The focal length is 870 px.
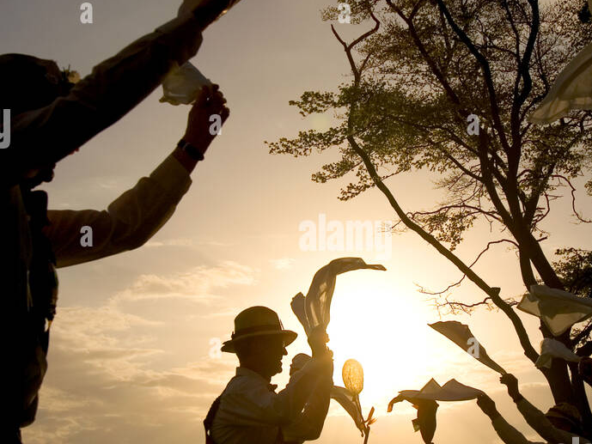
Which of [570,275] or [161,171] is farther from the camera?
[570,275]

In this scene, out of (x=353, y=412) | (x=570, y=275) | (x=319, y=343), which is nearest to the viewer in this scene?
(x=319, y=343)

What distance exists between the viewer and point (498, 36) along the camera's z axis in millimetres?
16926

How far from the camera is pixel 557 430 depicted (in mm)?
10412

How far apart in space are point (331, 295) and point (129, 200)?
9.19 ft

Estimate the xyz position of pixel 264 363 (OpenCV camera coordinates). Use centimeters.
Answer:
(-22, 98, 598)

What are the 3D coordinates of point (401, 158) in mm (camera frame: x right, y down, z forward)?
(2112, -1262, 17415)

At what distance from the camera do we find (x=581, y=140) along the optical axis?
1674 cm

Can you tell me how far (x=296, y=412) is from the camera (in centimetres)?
509

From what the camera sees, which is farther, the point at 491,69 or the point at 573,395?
the point at 491,69

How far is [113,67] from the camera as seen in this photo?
2.29 meters

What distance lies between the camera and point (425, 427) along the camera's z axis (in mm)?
9304

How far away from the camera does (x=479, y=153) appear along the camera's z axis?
16259 mm

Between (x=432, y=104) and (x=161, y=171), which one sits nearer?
(x=161, y=171)

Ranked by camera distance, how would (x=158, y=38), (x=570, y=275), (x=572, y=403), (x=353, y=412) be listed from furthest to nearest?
(x=570, y=275) → (x=572, y=403) → (x=353, y=412) → (x=158, y=38)

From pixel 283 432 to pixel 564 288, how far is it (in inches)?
422

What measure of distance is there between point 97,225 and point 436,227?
14402mm

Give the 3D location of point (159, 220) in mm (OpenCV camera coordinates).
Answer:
(-478, -4, 3105)

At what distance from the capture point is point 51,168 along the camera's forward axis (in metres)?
2.56

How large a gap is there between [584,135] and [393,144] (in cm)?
369

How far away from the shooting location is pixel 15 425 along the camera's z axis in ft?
7.28

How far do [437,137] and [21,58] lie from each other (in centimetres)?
1500

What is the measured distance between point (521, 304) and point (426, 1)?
1206cm
